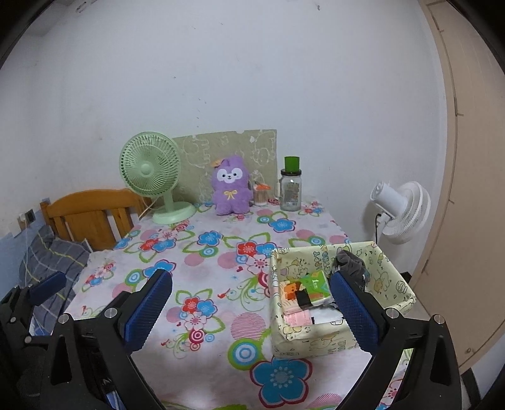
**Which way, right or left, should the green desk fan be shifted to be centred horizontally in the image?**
right

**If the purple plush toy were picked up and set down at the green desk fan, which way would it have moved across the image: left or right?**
left

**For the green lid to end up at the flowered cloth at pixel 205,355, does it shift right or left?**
left

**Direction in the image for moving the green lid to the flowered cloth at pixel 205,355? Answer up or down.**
down

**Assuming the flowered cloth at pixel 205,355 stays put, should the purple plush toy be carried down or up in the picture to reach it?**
down

